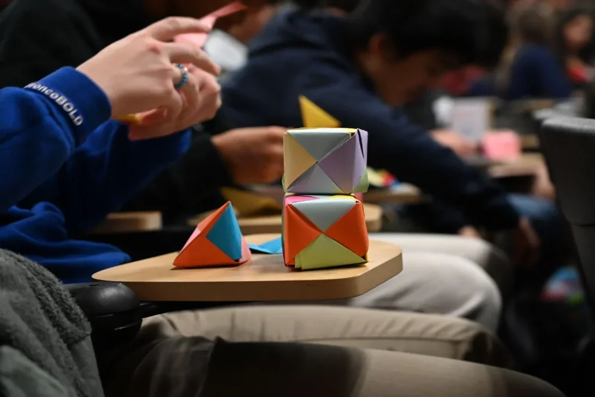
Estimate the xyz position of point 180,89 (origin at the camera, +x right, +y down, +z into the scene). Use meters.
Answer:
(-0.14, -0.13, 0.83)

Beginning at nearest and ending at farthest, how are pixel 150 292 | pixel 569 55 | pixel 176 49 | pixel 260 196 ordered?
pixel 150 292, pixel 176 49, pixel 260 196, pixel 569 55

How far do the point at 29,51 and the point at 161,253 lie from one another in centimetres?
34

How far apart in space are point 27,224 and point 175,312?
0.96 ft

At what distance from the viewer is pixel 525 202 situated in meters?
2.50

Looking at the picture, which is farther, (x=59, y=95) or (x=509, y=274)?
(x=509, y=274)

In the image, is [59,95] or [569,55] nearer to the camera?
[59,95]

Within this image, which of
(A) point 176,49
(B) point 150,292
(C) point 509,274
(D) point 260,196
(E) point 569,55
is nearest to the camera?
(B) point 150,292

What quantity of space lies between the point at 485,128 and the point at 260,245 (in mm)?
2230

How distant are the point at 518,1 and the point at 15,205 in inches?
233

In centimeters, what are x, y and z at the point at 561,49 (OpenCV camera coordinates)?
(175, -99, 446)

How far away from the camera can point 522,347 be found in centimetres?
188

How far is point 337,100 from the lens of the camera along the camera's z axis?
162cm

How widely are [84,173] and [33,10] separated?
0.24 meters

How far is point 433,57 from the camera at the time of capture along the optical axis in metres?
1.68

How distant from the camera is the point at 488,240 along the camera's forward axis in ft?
7.91

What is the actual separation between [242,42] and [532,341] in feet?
5.94

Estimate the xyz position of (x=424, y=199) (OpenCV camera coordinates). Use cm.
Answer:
(40, 0, 211)

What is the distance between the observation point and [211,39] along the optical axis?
242 cm

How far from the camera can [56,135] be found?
669 millimetres

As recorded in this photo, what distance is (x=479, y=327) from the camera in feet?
3.38

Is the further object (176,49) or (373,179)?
(373,179)

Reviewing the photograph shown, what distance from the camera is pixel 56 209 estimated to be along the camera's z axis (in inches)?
35.0
